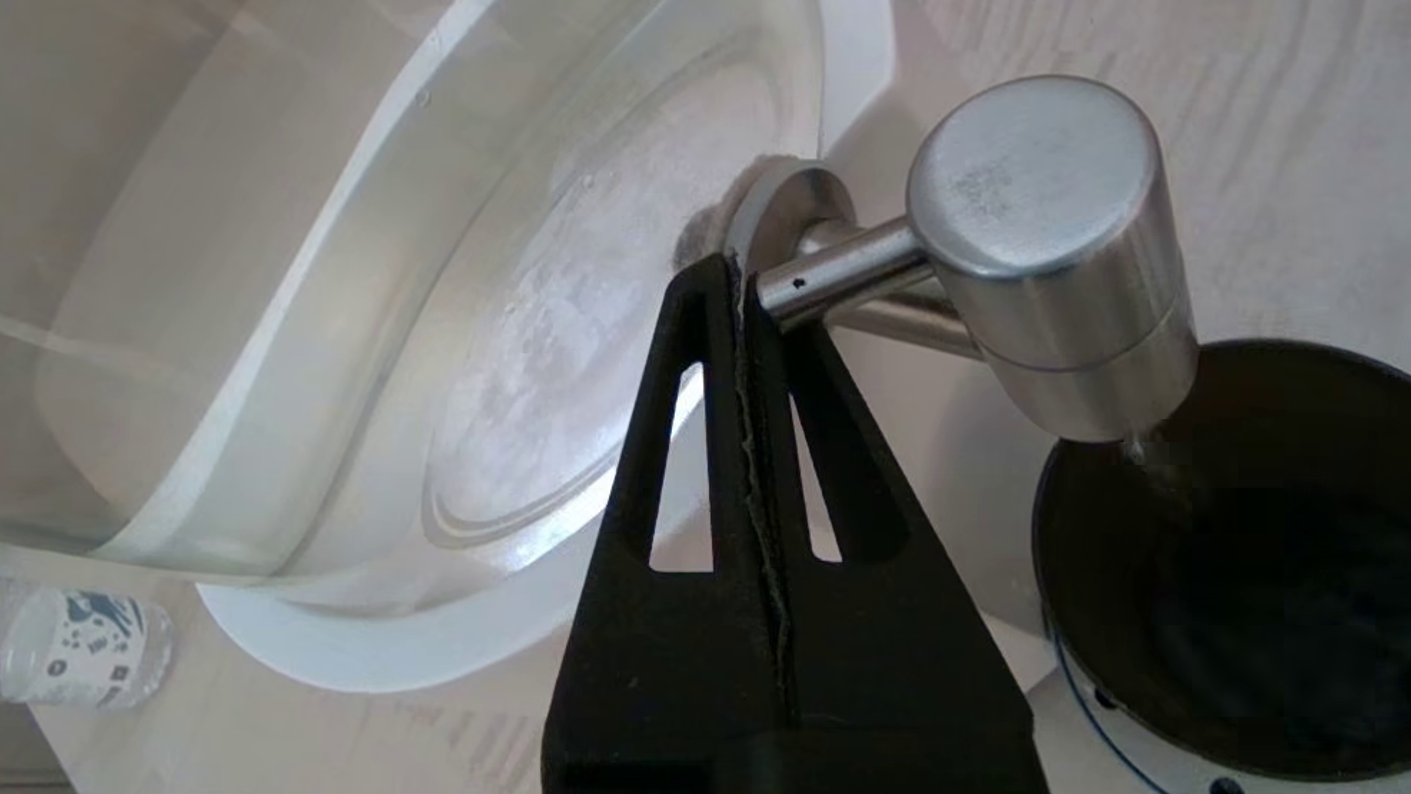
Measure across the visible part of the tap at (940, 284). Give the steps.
True span ≈ 4.3 cm
Edge pixels: (775, 318), (1176, 238)
Span in pixels = √((1176 − 775)² + (318 − 238)²) = 409 px
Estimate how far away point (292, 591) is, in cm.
18.3
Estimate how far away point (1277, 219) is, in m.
0.337
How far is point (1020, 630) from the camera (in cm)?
27.3
